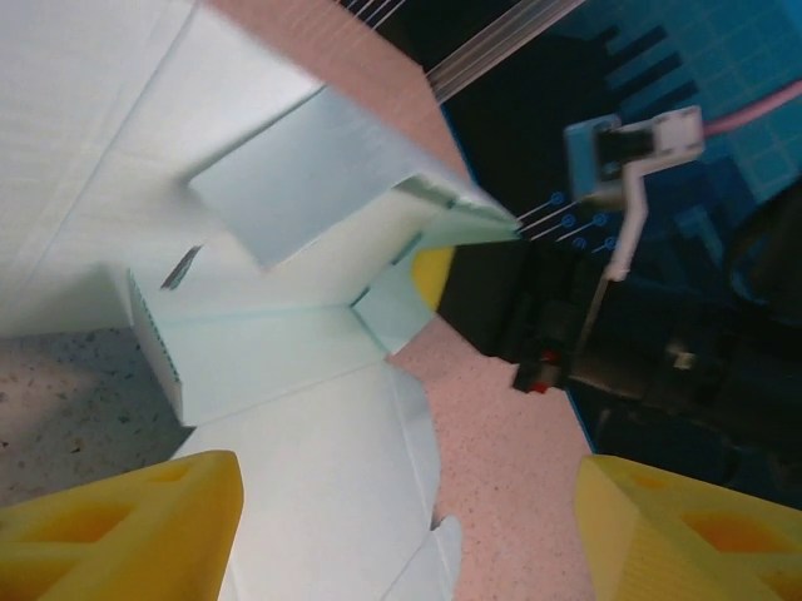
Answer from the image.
<question>How far from the tips of my gripper is the box near (290, 376)? Tell me briefly.</question>
<answer>The distance from the fingertips to the box near (290, 376) is 13.1 centimetres.</answer>
